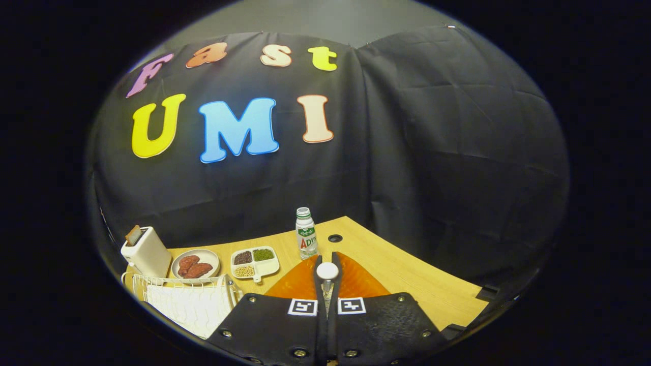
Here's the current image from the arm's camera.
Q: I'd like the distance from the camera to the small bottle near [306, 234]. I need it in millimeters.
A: 442 mm
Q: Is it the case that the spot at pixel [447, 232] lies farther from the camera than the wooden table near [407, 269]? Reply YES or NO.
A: YES
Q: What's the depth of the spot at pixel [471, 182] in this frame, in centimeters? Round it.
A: 54 cm
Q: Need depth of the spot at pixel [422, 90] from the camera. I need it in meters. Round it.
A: 0.59 m
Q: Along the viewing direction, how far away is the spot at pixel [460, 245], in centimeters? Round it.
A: 61 cm
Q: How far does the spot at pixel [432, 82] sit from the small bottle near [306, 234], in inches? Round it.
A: 37 in
